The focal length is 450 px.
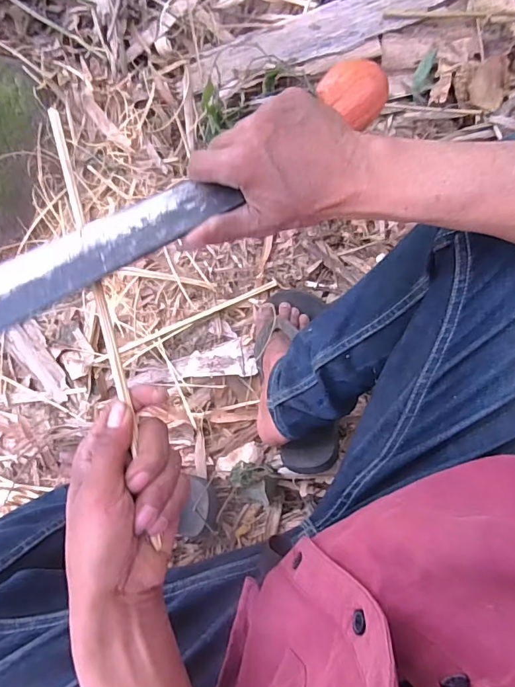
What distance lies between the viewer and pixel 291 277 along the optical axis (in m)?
0.698

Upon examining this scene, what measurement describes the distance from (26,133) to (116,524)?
71.4 cm

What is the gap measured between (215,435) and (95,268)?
41.9 cm

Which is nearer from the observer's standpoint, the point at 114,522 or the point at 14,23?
the point at 114,522

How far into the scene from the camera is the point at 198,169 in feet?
0.994

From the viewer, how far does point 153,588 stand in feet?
0.884

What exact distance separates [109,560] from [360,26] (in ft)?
2.594

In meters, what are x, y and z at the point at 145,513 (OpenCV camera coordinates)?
(-0.067, 0.101, 0.266)

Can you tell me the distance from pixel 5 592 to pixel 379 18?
85.6cm

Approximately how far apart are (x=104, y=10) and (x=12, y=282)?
29.81 inches

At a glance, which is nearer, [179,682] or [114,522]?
[114,522]

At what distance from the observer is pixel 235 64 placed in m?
0.723

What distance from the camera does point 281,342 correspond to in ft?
2.042

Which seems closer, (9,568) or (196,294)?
(9,568)

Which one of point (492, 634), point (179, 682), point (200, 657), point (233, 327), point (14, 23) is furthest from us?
point (14, 23)

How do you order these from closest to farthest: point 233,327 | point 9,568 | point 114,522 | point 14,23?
1. point 114,522
2. point 9,568
3. point 233,327
4. point 14,23

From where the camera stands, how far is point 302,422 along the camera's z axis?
546 millimetres

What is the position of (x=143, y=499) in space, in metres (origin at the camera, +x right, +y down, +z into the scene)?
(-0.069, 0.094, 0.269)

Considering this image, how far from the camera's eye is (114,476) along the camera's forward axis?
26.2 cm

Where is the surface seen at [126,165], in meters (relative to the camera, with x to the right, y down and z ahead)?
(-0.221, -0.299, 0.758)

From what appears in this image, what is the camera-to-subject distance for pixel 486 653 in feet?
0.639

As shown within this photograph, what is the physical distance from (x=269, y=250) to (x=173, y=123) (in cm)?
29.1

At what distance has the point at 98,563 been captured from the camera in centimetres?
24.6
